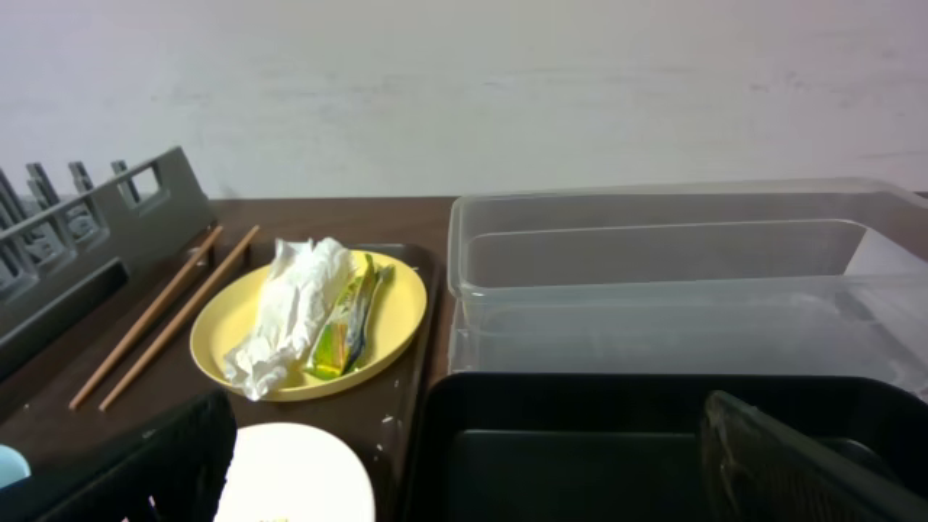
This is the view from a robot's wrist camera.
To drag the yellow plate at (224,324) toward the middle of the image, which side of it do you hold, right or left?
A. left B. right
B. right
Suppose you stand behind the camera facing the same way. Which shoulder, left or right, is the yellow plate at (224,324) farther from?
A. left B. right
B. right
